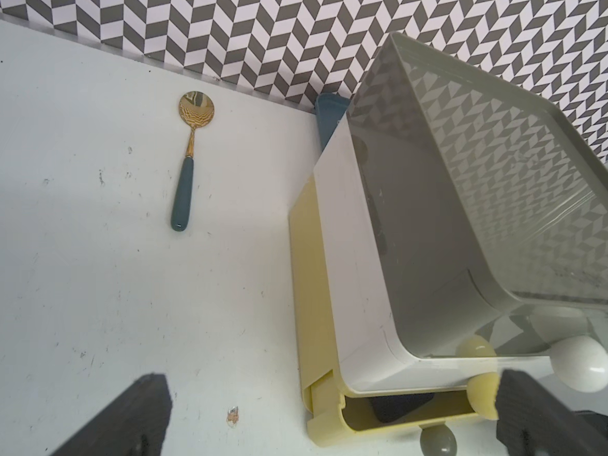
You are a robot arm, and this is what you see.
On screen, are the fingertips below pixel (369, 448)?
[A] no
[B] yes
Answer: A
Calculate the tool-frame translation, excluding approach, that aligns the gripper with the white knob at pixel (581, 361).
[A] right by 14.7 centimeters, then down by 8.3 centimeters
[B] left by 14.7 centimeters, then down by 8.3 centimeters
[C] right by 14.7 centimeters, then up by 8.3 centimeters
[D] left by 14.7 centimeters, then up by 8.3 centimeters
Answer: A
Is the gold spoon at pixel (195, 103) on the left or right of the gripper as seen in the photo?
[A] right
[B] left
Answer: B
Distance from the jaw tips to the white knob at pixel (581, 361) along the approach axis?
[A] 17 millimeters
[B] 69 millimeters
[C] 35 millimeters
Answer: B
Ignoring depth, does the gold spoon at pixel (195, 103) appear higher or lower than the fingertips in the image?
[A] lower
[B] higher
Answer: B
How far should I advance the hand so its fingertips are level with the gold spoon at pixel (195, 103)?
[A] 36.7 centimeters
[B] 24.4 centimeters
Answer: A
